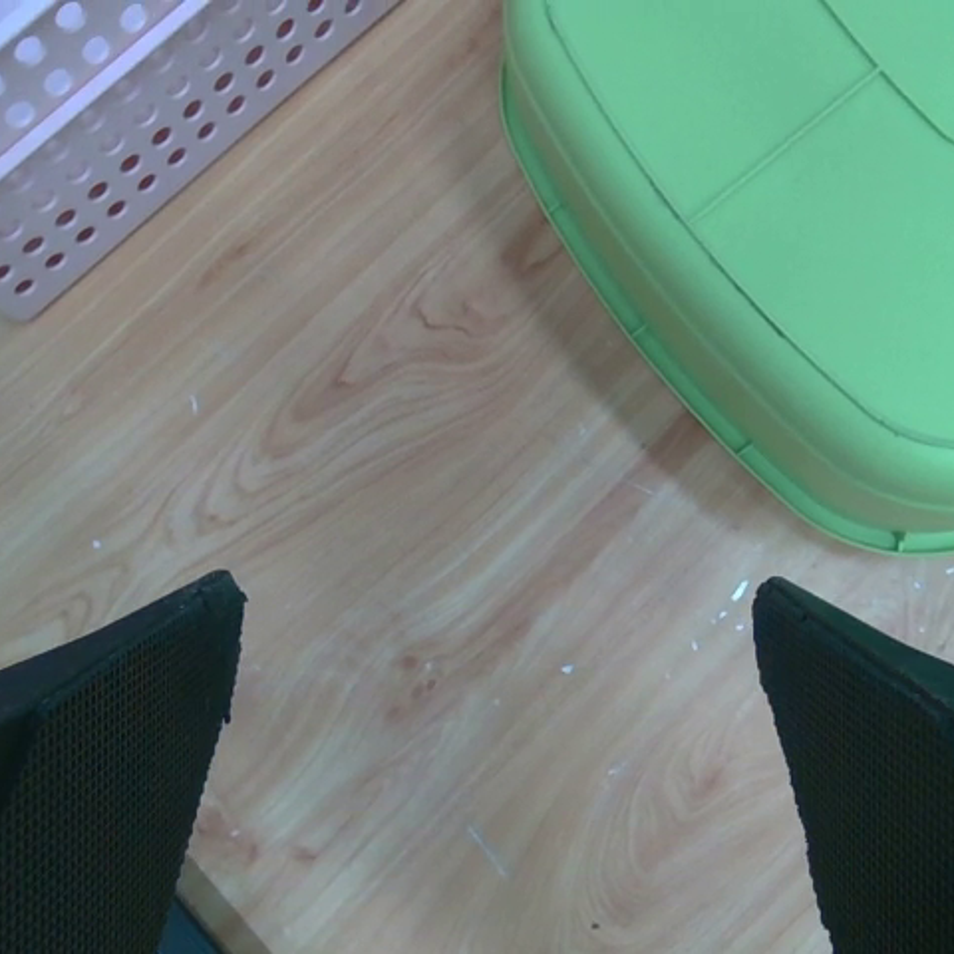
Measure the gap from the fingertips to the teal bin at (943, 219). Report lengths in centimetres.
16.8 centimeters

